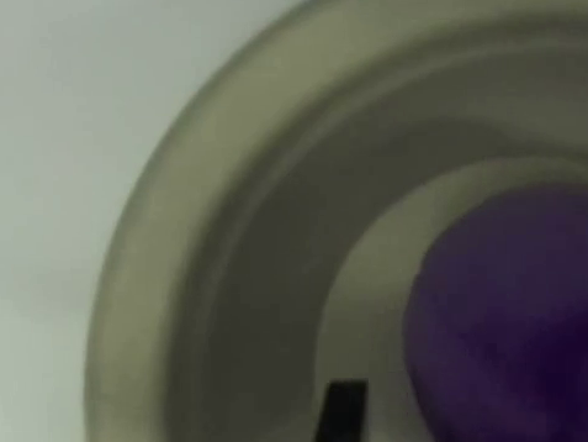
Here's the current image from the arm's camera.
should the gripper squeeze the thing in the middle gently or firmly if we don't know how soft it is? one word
gently
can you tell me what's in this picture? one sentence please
a dim, slightly blurry close-up of a round beige bowl on a pale surface with a smooth, rounded purple object inside it, and a dark tip poking in at the bottom edge.
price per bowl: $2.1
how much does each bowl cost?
$2.1 each
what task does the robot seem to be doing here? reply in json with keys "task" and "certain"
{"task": "picking up an object from a bowl or placing it there", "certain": false}
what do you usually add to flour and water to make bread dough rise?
yeast
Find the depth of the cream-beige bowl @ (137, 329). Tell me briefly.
It's about 153 mm away.
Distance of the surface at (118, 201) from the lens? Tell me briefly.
Looks like 186 mm.
